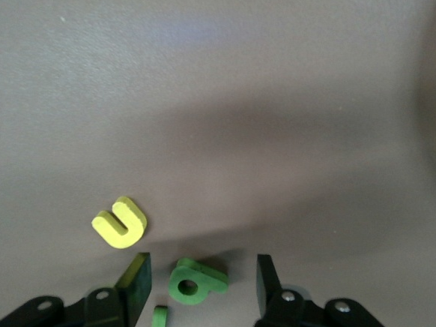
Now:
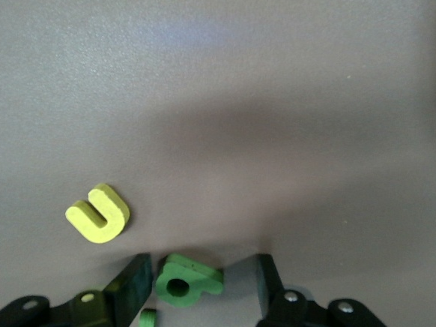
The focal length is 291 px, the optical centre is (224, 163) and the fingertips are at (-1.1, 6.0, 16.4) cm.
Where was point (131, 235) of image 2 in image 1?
[147, 241]
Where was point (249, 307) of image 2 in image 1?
[249, 305]
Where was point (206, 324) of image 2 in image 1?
[211, 319]
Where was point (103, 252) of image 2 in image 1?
[123, 256]
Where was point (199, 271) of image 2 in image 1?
[206, 273]
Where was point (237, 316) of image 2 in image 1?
[239, 312]
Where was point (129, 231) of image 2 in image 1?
[146, 237]
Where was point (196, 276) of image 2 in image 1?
[204, 277]
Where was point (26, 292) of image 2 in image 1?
[43, 292]
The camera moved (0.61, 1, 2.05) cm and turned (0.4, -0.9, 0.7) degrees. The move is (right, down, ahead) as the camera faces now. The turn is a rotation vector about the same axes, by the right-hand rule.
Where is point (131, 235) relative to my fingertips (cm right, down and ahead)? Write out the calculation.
In image 1: (147, 241)
Lens distortion: small
Corrected for the turn = (147, 241) rotated by (-0.4, 0.9, -0.7) degrees = (153, 244)
Shift in x = 153 − 131 = 22 px
Pixels from centre = 153 − 224 = -71 px
Depth = (focal length × move right − pixels from centre × move ahead) ÷ shift = (291 × 0.61 − (-71) × 2.05) ÷ 22 = (177.51 − (-145.55)) ÷ 22 = 323.06 ÷ 22 = 14.7 cm
Right of the camera = (x − centre x) × depth ÷ focal length = (131 − 224) × 14.7 ÷ 291 = -4.7 cm
Down from the camera = (y − centre y) × depth ÷ focal length = (235 − 163) × 14.7 ÷ 291 = 3.6 cm
From the fingertips = (right, down, depth) − fingertips = (-4.7, 3.6, 14.7) − (-1.1, 6.0, 16.4) = (-3.6, -2.4, -1.7) cm
If I closed now, would that point be between the fingertips? no
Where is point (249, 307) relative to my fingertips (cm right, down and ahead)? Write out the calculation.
In image 1: (249, 305)
Lens distortion: small
Corrected for the turn = (249, 305) rotated by (-0.4, 0.9, -0.7) degrees = (255, 307)
Shift in x = 255 − 249 = 6 px, too small to triangulate
Estimated depth ≈ 15.8 cm
Right of the camera = (x − centre x) × depth ÷ focal length = (249 − 224) × 15.8 ÷ 291 = 1.4 cm
Down from the camera = (y − centre y) × depth ÷ focal length = (307 − 163) × 15.8 ÷ 291 = 7.8 cm
From the fingertips = (right, down, depth) − fingertips = (1.4, 7.8, 15.8) − (-1.1, 6.0, 16.4) = (2.5, 1.8, -0.6) cm
If I closed now, would that point be between the fingertips? no
